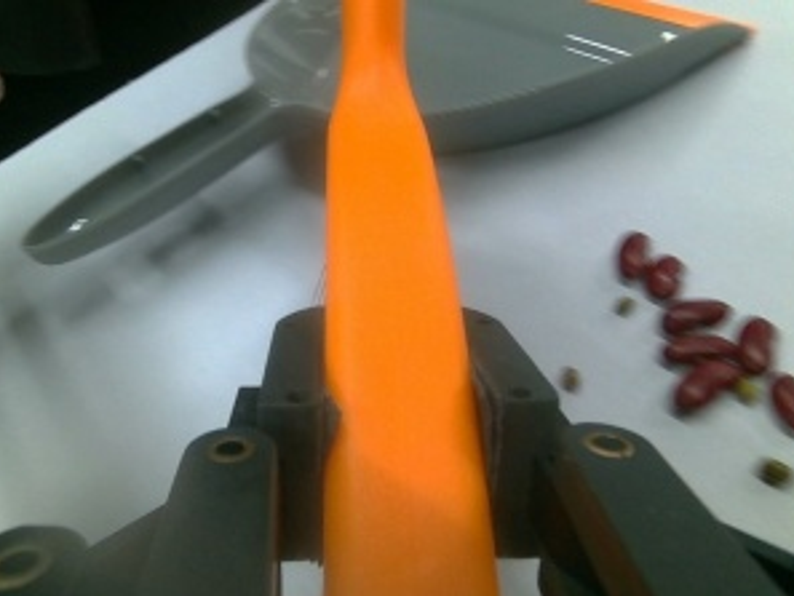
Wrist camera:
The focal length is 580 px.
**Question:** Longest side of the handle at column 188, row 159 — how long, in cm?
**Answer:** 9.9

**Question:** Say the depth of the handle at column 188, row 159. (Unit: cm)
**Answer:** 20.1

